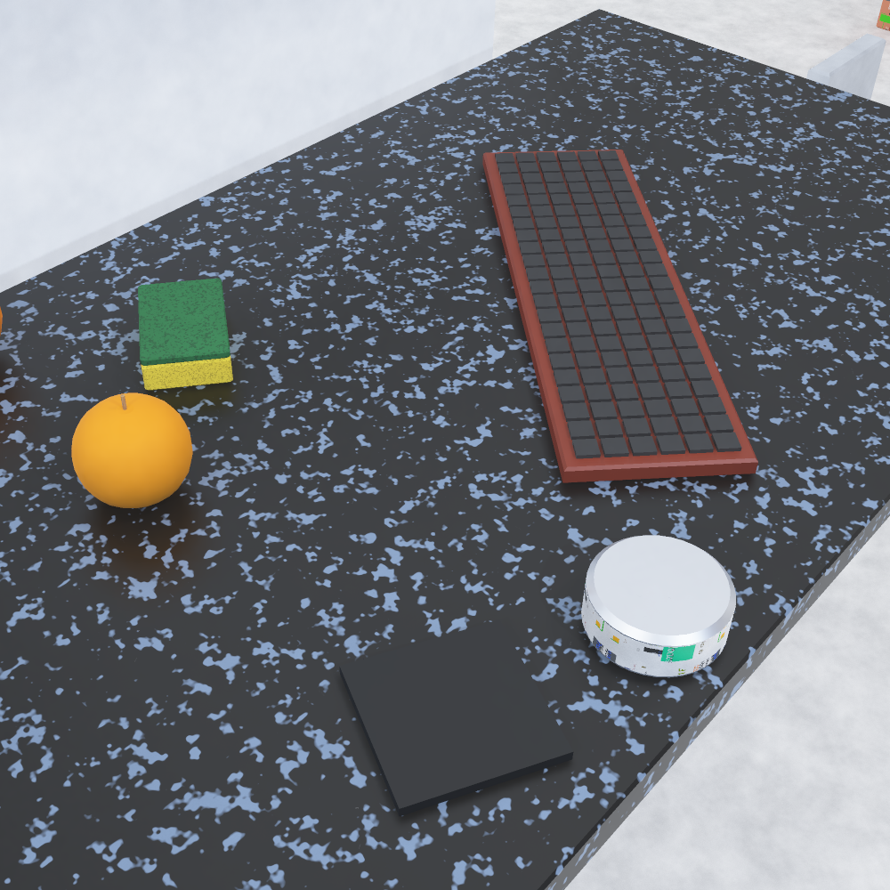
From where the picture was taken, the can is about 69.1 cm away.
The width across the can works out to 8.2 cm.
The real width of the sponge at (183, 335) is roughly 6.2 cm.
